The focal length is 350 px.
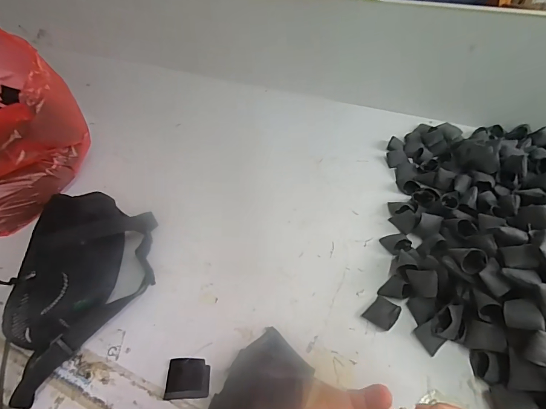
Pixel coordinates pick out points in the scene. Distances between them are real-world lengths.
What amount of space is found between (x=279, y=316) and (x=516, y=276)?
0.300 m

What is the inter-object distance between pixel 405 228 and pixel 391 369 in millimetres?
240

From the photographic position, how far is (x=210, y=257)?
578 mm

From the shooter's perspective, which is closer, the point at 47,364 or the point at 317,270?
the point at 47,364

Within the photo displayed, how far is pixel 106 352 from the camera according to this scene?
464mm

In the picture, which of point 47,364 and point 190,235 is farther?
point 190,235

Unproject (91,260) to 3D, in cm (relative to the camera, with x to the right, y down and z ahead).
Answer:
(-26.3, 8.1, 49.6)

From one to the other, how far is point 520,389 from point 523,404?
14 millimetres

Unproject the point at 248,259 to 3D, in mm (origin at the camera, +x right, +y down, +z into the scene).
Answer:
(-41, 91, 573)

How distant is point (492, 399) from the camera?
0.410 m

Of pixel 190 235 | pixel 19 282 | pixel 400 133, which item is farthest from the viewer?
pixel 400 133

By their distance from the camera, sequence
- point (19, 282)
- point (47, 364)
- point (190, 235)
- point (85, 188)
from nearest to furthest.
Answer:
point (47, 364) < point (19, 282) < point (190, 235) < point (85, 188)

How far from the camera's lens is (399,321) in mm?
485

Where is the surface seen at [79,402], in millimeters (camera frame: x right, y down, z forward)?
(-237, 243, 423)

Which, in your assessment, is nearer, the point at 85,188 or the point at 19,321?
the point at 19,321

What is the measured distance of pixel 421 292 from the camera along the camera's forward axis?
0.487 metres

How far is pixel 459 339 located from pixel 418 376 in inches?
3.00

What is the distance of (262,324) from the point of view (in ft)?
1.600

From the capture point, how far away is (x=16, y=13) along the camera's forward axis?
4.323 ft

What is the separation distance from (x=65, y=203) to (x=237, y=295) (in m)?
0.328

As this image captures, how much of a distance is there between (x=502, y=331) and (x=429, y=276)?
0.323ft

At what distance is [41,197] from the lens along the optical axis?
0.646 meters

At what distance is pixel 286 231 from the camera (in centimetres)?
61.3
